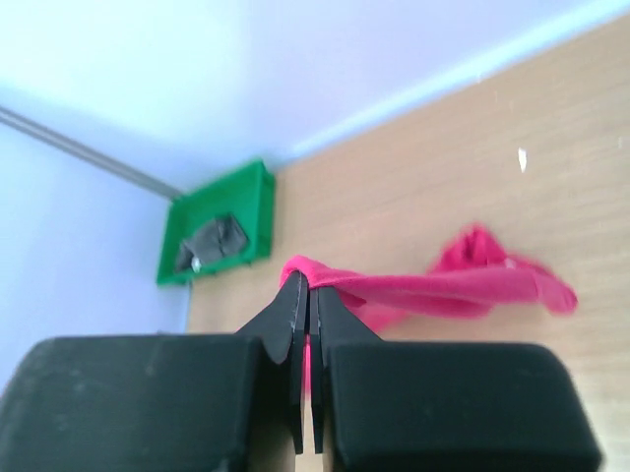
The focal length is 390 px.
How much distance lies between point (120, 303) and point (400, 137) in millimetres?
753

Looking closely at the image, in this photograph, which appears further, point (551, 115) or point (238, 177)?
point (238, 177)

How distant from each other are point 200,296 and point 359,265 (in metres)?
0.463

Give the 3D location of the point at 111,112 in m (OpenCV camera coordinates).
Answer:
(-0.441, -0.265, 0.823)

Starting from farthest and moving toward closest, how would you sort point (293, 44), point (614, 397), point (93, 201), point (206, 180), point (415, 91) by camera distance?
point (206, 180) > point (93, 201) > point (415, 91) > point (293, 44) > point (614, 397)

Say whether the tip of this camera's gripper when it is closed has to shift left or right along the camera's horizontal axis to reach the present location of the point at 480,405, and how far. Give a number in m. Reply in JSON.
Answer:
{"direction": "right", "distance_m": 0.016}

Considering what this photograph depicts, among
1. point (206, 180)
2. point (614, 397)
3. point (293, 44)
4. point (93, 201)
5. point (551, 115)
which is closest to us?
point (614, 397)

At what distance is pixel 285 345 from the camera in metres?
0.080

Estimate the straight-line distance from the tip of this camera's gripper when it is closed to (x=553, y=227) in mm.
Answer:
493

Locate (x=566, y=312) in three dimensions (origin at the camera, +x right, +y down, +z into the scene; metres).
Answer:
(0.313, 0.096, 0.478)

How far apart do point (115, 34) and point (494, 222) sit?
0.690 meters

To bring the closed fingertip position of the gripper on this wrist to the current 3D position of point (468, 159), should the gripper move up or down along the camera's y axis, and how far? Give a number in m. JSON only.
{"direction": "up", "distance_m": 0.143}

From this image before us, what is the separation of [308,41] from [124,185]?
0.639 metres

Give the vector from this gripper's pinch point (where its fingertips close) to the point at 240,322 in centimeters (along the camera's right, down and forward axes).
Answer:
(-16.2, 17.1, 69.1)

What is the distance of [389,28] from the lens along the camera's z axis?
627 millimetres

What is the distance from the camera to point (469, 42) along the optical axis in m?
0.649

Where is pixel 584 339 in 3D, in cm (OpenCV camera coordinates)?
(32.2, 12.5, 45.8)

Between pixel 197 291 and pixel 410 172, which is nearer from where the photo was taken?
pixel 410 172

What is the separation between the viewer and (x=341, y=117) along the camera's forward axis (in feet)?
2.691

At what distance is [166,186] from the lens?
108.6cm

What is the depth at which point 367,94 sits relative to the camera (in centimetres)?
76.0

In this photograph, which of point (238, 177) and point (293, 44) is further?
point (238, 177)

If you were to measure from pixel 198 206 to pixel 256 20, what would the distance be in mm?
587

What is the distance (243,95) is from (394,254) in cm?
43.2

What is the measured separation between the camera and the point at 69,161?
90.7 centimetres

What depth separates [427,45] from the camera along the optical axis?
2.153 ft

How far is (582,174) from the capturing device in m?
0.519
